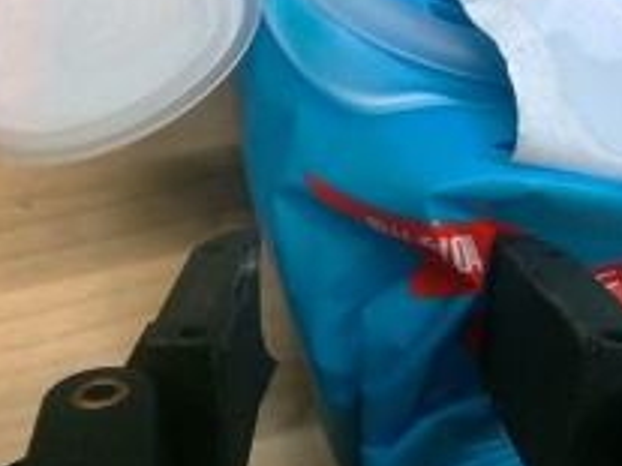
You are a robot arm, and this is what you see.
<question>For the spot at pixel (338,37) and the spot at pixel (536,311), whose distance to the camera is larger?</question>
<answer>Ranking the spot at pixel (338,37) and the spot at pixel (536,311) by depth, the farther comes out as the spot at pixel (338,37).</answer>
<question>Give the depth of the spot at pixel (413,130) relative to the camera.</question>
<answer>From where the picture was taken, the spot at pixel (413,130) is about 12.5 centimeters away.</answer>
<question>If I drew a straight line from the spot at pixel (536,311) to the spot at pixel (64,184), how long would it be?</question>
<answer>The distance of the spot at pixel (536,311) from the spot at pixel (64,184) is about 15.8 centimeters.</answer>
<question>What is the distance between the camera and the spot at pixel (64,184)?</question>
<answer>The distance between the lens and the spot at pixel (64,184) is 20.1 centimeters.</answer>
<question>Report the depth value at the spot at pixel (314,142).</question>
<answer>The range from the camera to the spot at pixel (314,142) is 11.7 centimeters.</answer>
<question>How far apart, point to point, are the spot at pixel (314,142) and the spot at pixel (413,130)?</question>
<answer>As the crow flies, the spot at pixel (314,142) to the spot at pixel (413,130) is 2.1 centimeters.</answer>
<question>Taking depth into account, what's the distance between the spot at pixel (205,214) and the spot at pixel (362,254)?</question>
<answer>The vector from the spot at pixel (205,214) to the spot at pixel (362,254) has a length of 9.3 centimeters.</answer>
